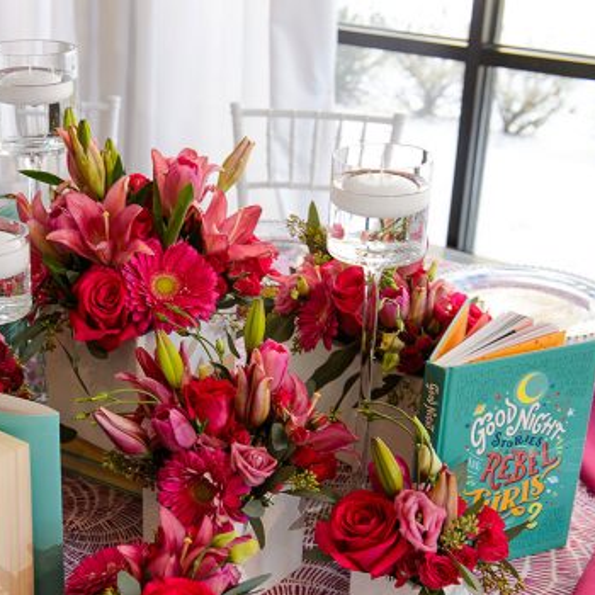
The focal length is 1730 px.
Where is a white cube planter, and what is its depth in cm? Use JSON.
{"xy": [274, 527], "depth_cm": 183.6}
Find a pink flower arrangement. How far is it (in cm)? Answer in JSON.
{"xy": [138, 242], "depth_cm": 183.3}
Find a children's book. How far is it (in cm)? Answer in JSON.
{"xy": [514, 422], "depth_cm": 182.9}
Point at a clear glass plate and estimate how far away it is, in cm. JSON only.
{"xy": [543, 296], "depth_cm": 247.0}
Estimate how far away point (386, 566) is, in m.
1.70
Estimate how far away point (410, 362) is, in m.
1.95
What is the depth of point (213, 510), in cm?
172.7
